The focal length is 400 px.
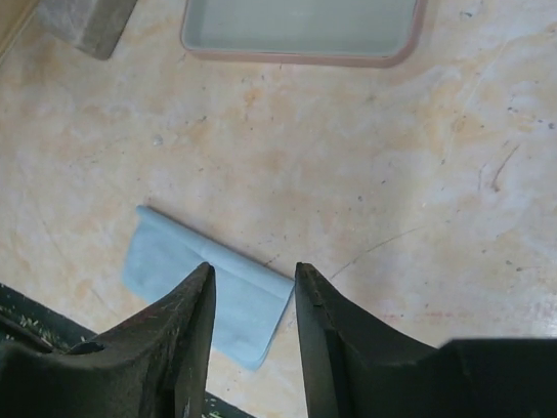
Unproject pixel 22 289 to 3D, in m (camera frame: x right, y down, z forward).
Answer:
(-0.239, 0.075, 0.362)

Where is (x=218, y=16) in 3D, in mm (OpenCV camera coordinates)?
(-44, -140, 293)

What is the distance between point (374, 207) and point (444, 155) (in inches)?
1.93

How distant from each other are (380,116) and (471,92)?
51 millimetres

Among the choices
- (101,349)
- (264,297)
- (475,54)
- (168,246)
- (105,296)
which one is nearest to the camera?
(101,349)

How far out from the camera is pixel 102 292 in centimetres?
32.2

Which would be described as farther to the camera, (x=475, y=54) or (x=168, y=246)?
(x=168, y=246)

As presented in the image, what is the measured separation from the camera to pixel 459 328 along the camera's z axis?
21.9cm

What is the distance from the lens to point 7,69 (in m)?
0.392

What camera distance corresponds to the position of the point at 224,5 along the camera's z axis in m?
0.292

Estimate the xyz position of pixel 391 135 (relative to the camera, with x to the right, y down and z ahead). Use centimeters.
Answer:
(6.7, -4.4, 24.1)

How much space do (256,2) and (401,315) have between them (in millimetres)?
229

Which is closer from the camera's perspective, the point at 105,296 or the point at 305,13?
the point at 305,13

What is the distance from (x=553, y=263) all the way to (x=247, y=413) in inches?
8.00

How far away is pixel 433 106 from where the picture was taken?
0.766 ft

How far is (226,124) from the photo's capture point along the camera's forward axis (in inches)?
11.30

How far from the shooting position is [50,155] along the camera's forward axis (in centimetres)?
35.9

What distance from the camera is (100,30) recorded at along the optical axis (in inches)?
12.43

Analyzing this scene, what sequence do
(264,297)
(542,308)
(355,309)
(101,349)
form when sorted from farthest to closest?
(264,297) → (542,308) → (355,309) → (101,349)

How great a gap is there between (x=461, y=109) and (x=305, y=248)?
0.121 m

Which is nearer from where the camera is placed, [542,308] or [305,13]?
[542,308]

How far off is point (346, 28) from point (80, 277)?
0.929 ft

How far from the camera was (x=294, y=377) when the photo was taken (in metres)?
0.254
